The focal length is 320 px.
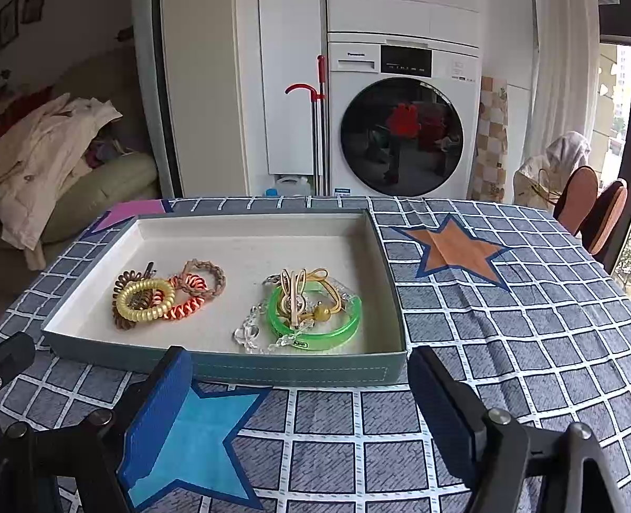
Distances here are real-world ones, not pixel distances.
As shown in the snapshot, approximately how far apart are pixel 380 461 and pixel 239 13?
1.133 metres

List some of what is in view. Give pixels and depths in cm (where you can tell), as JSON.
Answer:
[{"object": "green bangle", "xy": [332, 339]}, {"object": "shallow grey-green tray", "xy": [222, 369], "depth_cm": 19.9}, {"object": "yellow spiral hair tie", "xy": [146, 299]}]

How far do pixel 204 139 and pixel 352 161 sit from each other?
0.584 m

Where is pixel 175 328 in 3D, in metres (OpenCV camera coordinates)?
(-0.118, 0.061, 0.251)

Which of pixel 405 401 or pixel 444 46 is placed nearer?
pixel 405 401

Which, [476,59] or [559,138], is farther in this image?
[476,59]

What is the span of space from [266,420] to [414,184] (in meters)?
1.243

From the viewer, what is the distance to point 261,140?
4.033ft

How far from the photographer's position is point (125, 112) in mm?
1088

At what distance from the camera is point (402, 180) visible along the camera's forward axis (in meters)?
1.276

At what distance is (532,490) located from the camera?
126mm

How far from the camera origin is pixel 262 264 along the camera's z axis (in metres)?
0.332

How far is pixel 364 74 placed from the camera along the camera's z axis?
1.071m

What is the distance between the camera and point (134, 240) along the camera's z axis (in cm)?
36.2

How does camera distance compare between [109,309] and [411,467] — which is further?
[109,309]

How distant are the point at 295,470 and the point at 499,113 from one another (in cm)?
144.7

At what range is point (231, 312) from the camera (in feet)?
0.884

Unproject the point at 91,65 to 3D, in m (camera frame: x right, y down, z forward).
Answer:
(-1.127, -1.000, 1.142)
